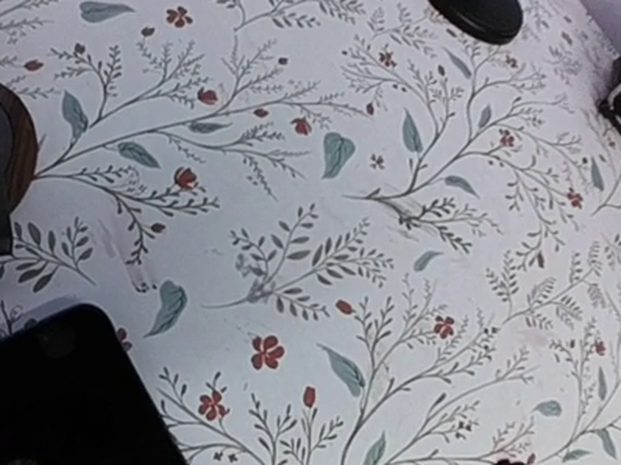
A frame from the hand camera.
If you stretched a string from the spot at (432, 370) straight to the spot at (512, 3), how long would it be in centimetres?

34.5

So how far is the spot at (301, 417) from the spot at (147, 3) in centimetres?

24.8

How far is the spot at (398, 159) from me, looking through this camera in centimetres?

31.8

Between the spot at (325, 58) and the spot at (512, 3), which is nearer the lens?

spot at (325, 58)

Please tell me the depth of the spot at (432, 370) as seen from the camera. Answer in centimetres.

27.4

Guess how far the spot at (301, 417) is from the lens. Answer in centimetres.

23.6

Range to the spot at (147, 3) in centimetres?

29.0

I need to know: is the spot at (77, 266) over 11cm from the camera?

yes

